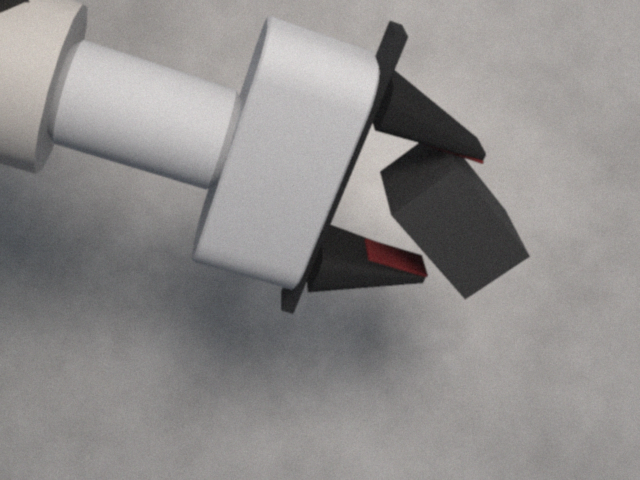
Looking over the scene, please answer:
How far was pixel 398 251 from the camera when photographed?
37.0 centimetres

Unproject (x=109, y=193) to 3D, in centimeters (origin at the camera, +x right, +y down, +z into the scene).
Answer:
(-15.3, -3.4, 61.3)

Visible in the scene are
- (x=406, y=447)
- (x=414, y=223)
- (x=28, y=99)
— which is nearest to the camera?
(x=28, y=99)

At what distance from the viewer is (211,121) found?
1.032ft

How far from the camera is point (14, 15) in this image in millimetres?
292

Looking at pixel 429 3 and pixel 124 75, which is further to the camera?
pixel 429 3

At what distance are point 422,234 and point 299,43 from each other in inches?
3.54

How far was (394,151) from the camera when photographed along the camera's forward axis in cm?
61.5

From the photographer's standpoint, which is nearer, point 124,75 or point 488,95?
point 124,75

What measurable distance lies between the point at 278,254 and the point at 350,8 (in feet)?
1.108

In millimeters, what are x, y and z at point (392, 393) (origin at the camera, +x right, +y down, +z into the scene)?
(52, 110, 604)

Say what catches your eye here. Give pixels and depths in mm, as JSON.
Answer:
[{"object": "block", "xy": [452, 217], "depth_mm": 334}]

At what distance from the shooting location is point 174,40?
24.41 inches

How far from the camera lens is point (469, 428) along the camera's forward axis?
0.603 m

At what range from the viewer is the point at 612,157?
0.615 m

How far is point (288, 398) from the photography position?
0.604m

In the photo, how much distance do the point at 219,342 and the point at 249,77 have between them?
1.039ft

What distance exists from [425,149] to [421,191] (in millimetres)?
31
